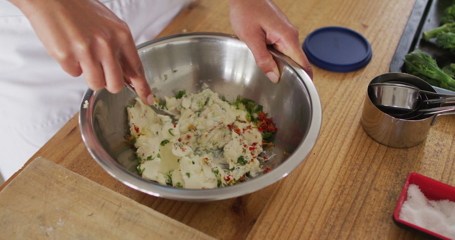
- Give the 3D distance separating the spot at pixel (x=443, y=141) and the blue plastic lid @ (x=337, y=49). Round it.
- 19 cm
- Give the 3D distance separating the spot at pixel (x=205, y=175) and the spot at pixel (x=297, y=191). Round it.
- 10 cm
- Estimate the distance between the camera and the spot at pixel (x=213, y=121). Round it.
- 56 cm
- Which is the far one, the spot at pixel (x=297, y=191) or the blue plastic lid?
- the blue plastic lid
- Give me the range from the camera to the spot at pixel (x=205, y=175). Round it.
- 49 cm
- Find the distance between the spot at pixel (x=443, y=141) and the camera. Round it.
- 56 cm
